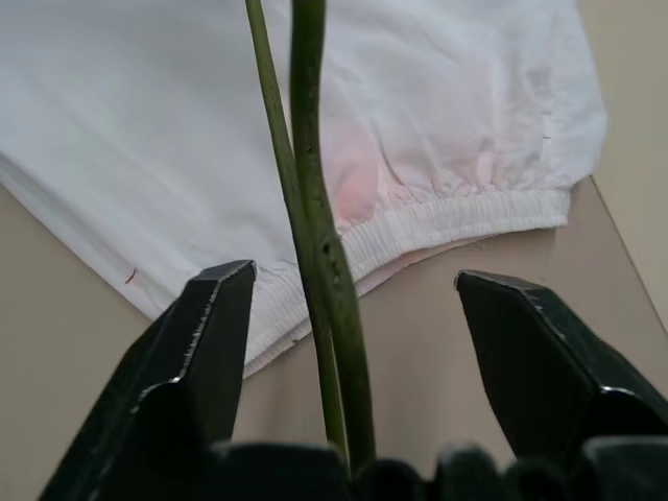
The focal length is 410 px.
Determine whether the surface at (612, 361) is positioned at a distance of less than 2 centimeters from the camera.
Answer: no
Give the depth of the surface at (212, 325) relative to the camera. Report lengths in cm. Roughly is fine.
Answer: about 7 centimeters
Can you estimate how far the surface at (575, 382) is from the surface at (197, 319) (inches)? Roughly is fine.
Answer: about 2 inches
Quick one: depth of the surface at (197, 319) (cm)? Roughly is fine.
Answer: about 7 centimeters
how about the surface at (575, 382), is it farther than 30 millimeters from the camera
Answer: yes
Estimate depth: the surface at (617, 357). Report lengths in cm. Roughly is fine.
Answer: about 6 centimeters
